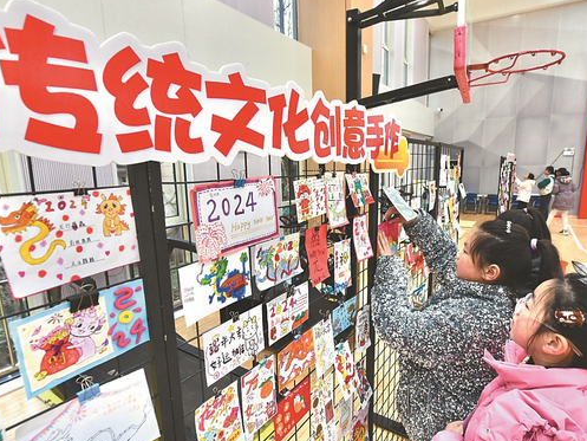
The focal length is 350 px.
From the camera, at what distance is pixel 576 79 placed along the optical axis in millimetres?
7917

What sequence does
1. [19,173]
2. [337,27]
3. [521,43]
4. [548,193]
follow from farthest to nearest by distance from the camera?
1. [521,43]
2. [548,193]
3. [337,27]
4. [19,173]

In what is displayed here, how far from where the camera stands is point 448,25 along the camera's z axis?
9631 millimetres

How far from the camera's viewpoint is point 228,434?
90 cm

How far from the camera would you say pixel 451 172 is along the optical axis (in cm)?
255

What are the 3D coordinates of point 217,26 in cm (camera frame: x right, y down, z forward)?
(-77, -205, 384)

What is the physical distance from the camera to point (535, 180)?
8.67 metres

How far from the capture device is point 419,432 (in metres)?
1.12

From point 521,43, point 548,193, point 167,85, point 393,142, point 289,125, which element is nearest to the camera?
point 167,85

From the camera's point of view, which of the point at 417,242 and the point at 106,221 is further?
the point at 417,242

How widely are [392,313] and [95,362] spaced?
765 millimetres

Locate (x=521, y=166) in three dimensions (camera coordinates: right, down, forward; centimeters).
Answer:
(630, -150, 894)

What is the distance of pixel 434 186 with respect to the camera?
2107 millimetres

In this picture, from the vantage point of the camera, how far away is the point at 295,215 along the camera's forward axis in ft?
3.78

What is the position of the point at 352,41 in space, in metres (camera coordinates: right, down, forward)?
(0.22, -0.64, 1.23)

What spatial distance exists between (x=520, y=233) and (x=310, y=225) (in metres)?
0.71

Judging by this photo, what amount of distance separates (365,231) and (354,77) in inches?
22.1

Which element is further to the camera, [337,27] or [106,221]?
[337,27]

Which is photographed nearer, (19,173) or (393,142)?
(393,142)

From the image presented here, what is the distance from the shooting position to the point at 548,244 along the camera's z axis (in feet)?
3.60

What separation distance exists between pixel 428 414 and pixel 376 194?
2.61ft

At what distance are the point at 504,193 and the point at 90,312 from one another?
5.75 meters

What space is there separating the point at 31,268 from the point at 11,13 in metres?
0.34
